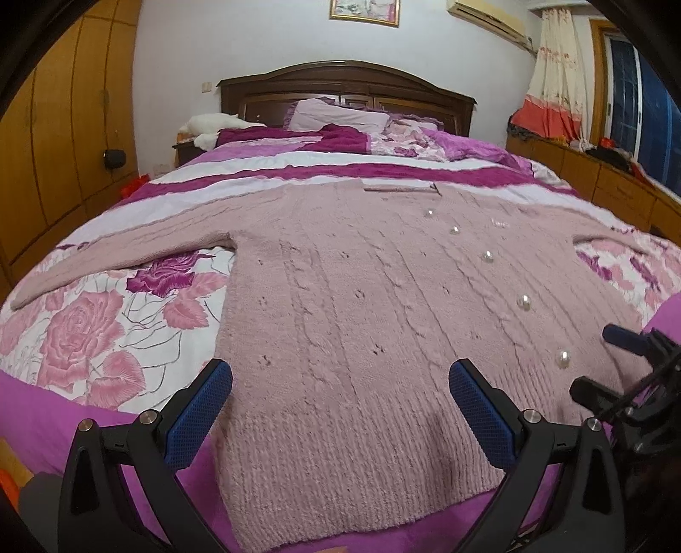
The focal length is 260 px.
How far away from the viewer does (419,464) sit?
101 mm

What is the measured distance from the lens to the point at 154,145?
5.364 feet

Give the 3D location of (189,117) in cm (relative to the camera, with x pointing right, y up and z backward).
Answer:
(-125.2, 139.5, -156.9)

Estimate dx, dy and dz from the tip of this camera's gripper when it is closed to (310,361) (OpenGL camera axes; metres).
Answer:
(-0.017, -0.008, -0.013)

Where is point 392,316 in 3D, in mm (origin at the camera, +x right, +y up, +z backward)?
(35, -21, -175)

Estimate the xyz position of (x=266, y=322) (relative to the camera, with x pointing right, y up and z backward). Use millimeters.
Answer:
(-47, -24, -162)

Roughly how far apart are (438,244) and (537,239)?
0.662 ft

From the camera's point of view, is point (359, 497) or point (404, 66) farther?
point (404, 66)

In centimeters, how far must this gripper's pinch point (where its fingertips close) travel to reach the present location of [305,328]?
3.9

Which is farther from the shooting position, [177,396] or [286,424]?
[286,424]

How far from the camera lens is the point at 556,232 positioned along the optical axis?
0.33 metres

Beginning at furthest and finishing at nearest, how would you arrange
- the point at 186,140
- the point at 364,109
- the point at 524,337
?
the point at 364,109
the point at 186,140
the point at 524,337

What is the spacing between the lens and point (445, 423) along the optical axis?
117mm

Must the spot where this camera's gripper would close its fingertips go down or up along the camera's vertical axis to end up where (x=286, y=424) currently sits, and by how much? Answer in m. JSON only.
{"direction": "down", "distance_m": 0.034}

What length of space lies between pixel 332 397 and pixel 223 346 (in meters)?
0.07

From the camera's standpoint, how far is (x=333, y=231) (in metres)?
0.27

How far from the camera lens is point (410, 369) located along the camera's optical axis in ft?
0.47

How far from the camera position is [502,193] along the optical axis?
50.2 cm

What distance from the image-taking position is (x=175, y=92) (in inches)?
55.09

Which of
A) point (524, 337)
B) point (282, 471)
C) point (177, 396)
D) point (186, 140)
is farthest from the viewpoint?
point (186, 140)

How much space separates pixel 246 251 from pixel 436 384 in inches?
7.21

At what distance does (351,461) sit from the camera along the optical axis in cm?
10.3

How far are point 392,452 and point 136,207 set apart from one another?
1.873 ft

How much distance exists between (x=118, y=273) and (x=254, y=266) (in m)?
0.17

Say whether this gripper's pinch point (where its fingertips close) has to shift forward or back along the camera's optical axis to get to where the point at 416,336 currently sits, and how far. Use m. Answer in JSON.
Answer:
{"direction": "forward", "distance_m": 0.031}

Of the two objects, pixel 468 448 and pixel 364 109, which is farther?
pixel 364 109

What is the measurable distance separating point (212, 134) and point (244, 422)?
1.91m
